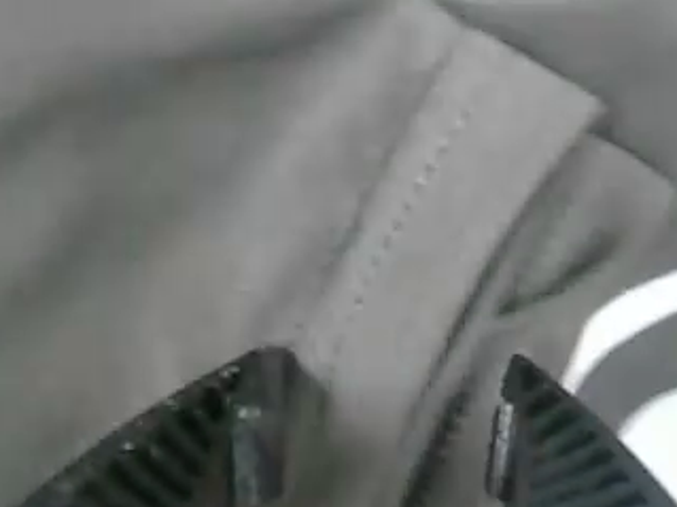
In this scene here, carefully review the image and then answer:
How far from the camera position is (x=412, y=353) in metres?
0.132

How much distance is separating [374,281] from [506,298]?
19 millimetres

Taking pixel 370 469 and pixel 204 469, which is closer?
pixel 204 469

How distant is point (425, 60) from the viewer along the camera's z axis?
0.419 ft

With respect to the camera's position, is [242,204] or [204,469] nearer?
[204,469]

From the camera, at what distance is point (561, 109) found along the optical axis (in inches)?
5.10

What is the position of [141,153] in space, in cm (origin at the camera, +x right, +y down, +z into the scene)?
(-2.6, -1.3, 12.7)

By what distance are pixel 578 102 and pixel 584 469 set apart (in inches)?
1.99

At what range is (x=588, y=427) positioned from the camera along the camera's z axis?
0.372 ft

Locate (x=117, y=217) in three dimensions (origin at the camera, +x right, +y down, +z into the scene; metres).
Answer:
(-0.030, -0.005, 0.128)

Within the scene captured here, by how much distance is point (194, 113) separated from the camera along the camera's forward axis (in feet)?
0.413

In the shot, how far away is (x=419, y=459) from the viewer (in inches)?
5.40

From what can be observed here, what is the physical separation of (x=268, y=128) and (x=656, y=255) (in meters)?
0.058

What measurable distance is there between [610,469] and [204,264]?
0.059m

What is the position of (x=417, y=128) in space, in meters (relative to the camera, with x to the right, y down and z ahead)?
(0.011, -0.017, 0.129)

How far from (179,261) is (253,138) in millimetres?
20

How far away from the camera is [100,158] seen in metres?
0.126

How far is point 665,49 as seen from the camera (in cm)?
13.0

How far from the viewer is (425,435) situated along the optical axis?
0.136m

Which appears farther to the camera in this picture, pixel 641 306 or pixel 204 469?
pixel 641 306
